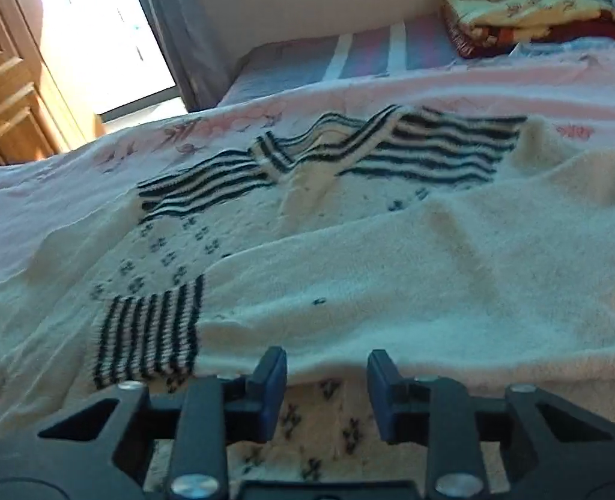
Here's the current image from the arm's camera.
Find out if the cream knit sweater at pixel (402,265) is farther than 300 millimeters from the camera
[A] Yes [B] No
[B]
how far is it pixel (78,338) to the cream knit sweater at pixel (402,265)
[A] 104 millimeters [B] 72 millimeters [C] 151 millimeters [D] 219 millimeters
[D]
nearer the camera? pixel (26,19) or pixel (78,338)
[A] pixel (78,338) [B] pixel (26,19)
[A]
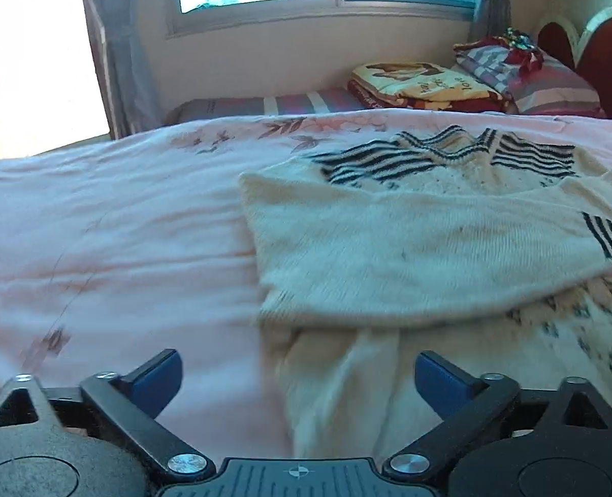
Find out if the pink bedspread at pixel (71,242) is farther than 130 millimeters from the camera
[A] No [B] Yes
[B]
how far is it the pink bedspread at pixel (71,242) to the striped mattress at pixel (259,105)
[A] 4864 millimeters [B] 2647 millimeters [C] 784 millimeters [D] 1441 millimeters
[D]
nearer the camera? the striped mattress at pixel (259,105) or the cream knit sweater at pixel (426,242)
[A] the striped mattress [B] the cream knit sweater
[B]
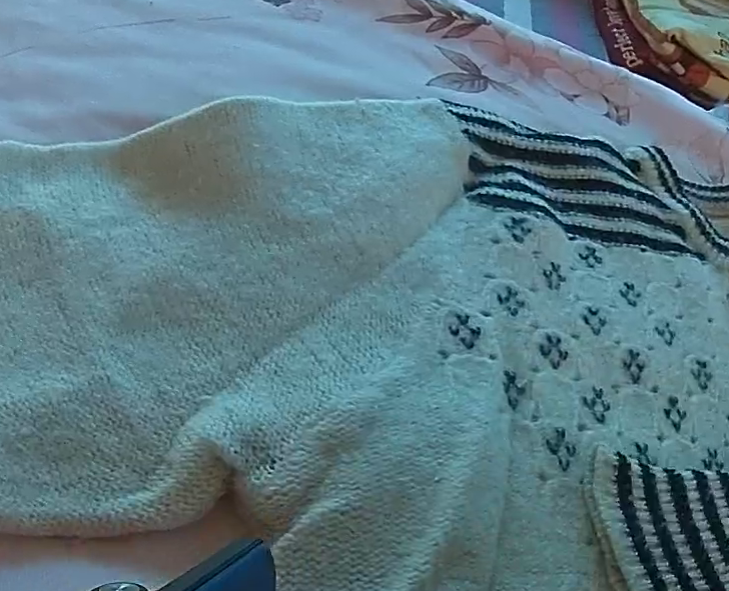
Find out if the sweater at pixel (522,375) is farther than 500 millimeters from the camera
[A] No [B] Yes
[A]
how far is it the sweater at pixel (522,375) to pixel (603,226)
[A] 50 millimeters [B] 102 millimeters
[B]
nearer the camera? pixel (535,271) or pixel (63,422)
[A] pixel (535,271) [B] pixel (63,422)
[B]
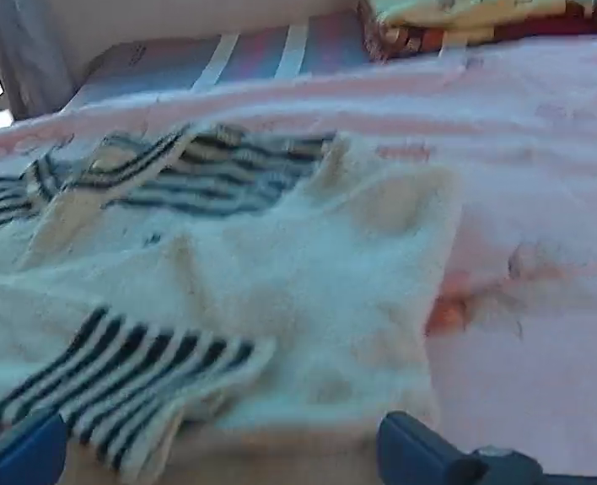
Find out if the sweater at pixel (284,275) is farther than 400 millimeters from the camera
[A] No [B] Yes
[A]
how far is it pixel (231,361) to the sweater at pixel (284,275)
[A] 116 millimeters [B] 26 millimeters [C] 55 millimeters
[C]
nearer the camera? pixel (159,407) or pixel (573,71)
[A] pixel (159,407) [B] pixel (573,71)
[A]
